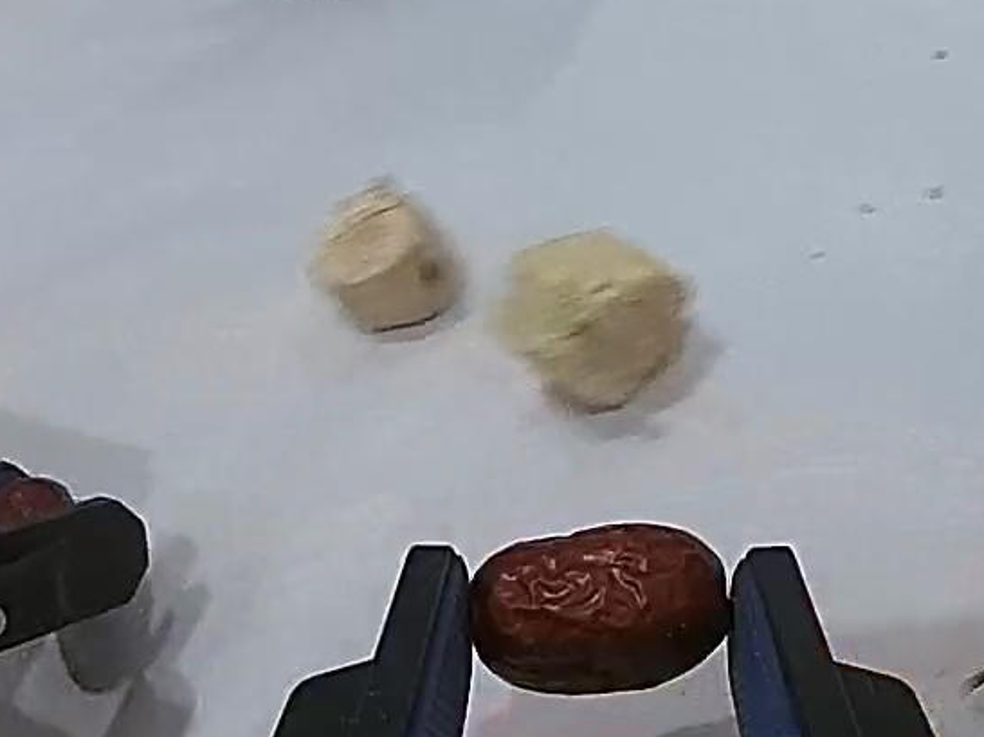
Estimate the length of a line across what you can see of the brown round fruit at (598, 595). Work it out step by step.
True size ~ 1.8 cm
Endpoints: (592, 528), (607, 690)
Size in the image = sqrt((607 - 592)**2 + (690 - 528)**2) = 163 px
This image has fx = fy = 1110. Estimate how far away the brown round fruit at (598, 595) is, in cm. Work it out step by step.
Distance = focal length * true size / size in the image = 1110 * 1.8 / 163 = 12.3 cm
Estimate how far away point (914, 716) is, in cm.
9.2
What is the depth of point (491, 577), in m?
0.121
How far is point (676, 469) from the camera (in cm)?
18.9
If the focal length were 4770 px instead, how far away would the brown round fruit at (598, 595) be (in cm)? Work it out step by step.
Distance = focal length * true size / size in the image = 4770 * 1.8 / 163 = 52.7 cm
